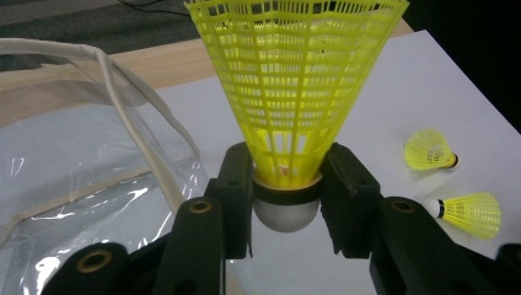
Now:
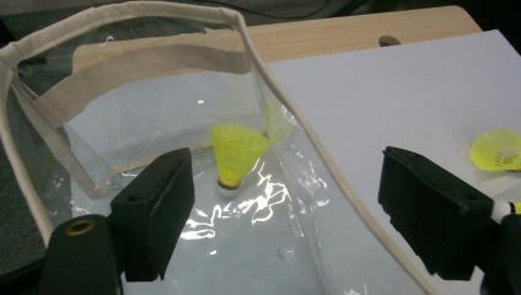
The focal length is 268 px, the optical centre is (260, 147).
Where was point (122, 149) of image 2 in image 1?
[25, 192]
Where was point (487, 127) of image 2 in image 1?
[420, 126]
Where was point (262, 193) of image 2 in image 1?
hidden
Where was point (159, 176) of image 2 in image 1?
on the gripper
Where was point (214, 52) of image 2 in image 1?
[98, 86]
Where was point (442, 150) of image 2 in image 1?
[378, 153]
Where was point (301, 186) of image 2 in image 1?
hidden
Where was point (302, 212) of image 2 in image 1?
hidden
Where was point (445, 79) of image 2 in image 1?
[379, 81]
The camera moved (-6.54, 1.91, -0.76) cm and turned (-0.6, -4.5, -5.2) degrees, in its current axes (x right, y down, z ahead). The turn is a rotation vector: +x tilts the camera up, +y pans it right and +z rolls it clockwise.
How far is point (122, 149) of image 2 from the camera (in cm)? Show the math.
Same point in image 1: (25, 192)
Lens distortion: small
With the camera's turn undone = (25, 192) rotated by (0.6, 4.5, 5.2) degrees = (57, 167)
Disparity in x = 57 - 122 = -65 px
Pixels from centre = 57 - 260 = -203 px
Depth = (focal length · move right - pixels from centre · move ahead) / disparity = (268 · (-6.54) - (-203) · (-0.76)) / (-65) = (-1752.72 - 154.28) / (-65) = -1907 / (-65) = 29.3 cm
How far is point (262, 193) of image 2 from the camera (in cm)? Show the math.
Same point in image 1: hidden, so can't triangulate
Depth ≈ 33.2 cm
